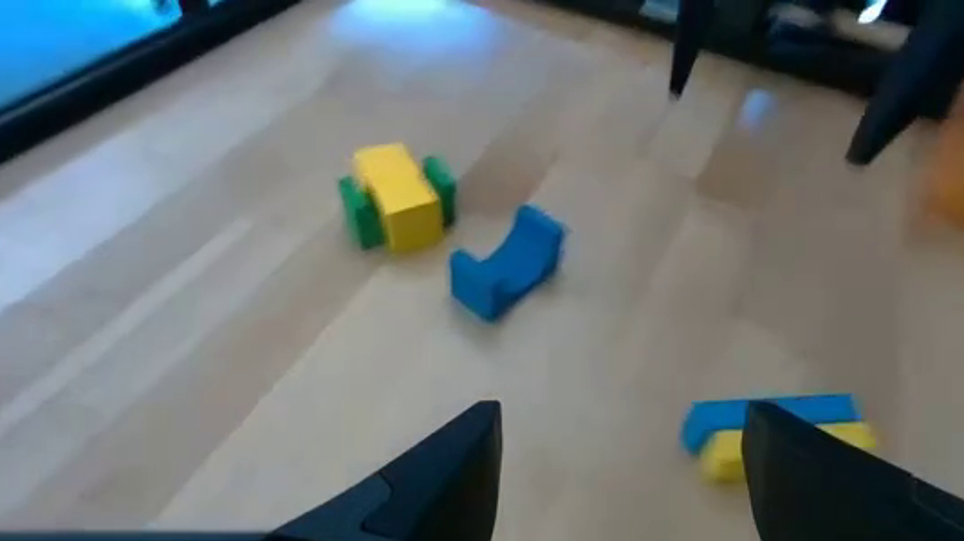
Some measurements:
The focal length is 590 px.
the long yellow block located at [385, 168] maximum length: 6.7cm
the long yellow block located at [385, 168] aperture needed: 3.2cm
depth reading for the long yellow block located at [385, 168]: 33.3cm
